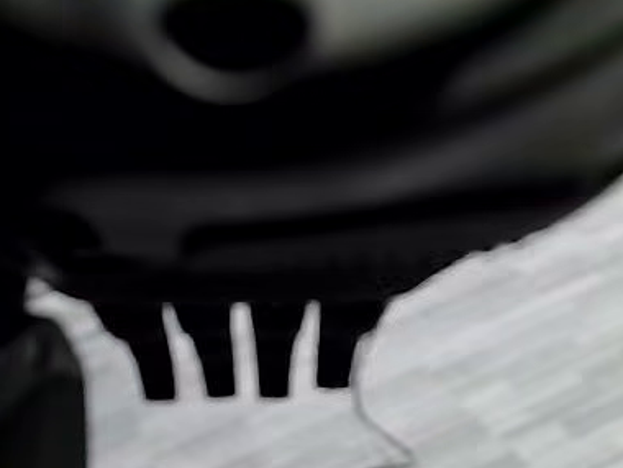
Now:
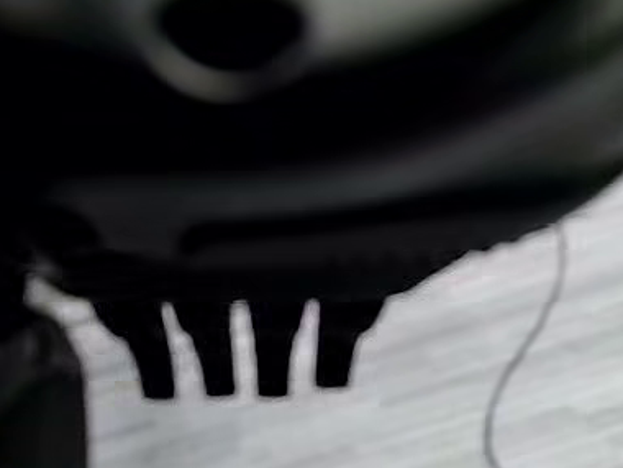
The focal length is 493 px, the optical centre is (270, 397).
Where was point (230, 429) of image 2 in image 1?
[125, 417]
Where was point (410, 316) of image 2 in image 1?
hidden
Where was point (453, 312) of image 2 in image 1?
hidden
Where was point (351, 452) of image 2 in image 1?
[239, 426]
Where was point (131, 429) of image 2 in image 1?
hidden
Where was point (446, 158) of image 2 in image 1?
on the gripper
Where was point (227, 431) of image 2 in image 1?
[122, 419]
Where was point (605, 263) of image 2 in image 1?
hidden
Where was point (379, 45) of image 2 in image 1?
on the gripper
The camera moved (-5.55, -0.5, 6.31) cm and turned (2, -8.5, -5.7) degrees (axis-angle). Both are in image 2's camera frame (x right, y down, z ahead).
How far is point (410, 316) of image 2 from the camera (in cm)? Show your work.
Match in image 1: hidden, so can't triangulate
Estimated depth ≈ 83.5 cm
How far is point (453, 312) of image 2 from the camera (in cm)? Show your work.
Match in image 1: hidden, so can't triangulate
Estimated depth ≈ 82.3 cm
